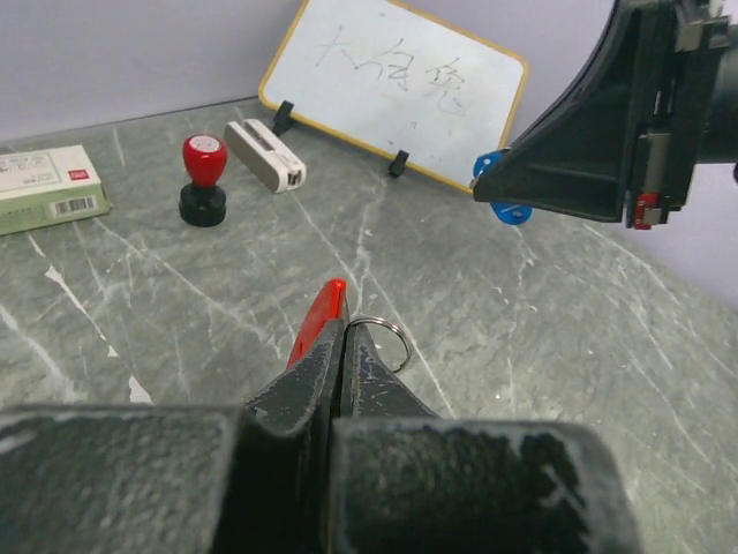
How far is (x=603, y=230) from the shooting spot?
0.62 metres

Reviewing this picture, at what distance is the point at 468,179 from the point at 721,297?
40.9cm

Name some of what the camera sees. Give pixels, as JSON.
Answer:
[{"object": "keyring", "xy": [388, 336]}]

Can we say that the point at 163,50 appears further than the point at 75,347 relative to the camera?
Yes

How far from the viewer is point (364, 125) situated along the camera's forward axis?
539mm

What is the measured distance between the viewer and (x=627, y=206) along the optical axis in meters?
0.21

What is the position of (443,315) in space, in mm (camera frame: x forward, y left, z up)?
(419, -70, -33)

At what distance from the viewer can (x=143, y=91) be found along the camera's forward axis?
1.641 feet

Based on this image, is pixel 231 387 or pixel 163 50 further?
pixel 163 50

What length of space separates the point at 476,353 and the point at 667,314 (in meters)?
0.29

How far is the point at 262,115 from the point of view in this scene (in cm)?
56.2

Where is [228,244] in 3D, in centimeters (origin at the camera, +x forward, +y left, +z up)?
(40.3, 12.4, 3.2)

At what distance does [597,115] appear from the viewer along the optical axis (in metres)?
0.20

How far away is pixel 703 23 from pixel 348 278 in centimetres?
30.7

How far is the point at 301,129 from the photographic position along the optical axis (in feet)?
1.85

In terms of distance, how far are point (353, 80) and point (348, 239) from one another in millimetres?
225

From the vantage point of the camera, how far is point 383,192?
0.53m

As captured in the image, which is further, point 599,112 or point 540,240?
point 540,240
